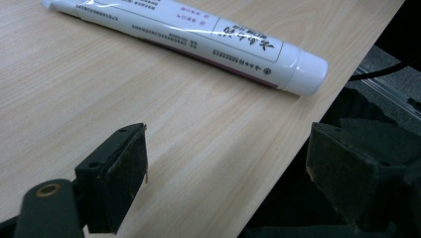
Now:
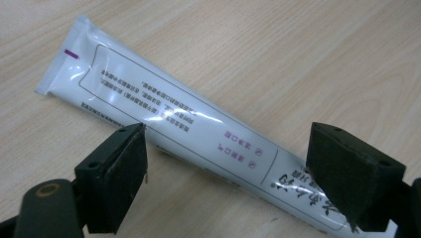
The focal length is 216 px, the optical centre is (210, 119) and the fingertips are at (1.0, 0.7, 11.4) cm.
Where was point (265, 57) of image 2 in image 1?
out of view
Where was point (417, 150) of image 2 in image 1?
[340, 49]
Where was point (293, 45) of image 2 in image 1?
out of view
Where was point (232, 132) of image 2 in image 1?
[186, 7]
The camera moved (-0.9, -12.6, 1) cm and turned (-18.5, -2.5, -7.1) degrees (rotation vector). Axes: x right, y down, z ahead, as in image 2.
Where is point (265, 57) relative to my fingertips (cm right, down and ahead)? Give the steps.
Same point in image 1: out of view, so can't triangulate
Depth ≈ 14.1 cm
Right of the camera = (x − centre x) × depth / focal length = (265 − 210) × 14.1 / 216 = 3.6 cm
Down from the camera = (y − centre y) × depth / focal length = (57 − 119) × 14.1 / 216 = -4.0 cm
Offset = (right, down, depth) − fingertips = (3.6, -4.0, 14.1) − (1.0, 0.7, 11.4) = (2.6, -4.7, 2.7) cm
Is that point where the fingertips would close? no
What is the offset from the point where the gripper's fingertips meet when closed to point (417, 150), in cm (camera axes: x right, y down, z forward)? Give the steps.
Same point in image 1: (340, 49)
Lens distortion: small
Corrected for the turn = (340, 49) rotated by (18.5, 2.5, 7.1) degrees = (391, -22)
Parallax in y = -22 − 150 = -172 px
Pixels from centre = -22 − 119 = -141 px
Depth = (focal length × move down − pixels from centre × move ahead) / parallax = (216 × (-12.6) − (-141) × 1) / (-172) = (-2721.6 − (-141)) / (-172) = -2580.6 / (-172) = 15.0 cm
Right of the camera = (x − centre x) × depth / focal length = (417 − 210) × 15.0 / 216 = 14.4 cm
Down from the camera = (y − centre y) × depth / focal length = (150 − 119) × 15.0 / 216 = 2.2 cm
Offset = (right, down, depth) − fingertips = (14.4, 2.2, 15.0) − (1.0, 0.7, 11.4) = (13.4, 1.5, 3.6) cm
Is that point where the fingertips would close? no
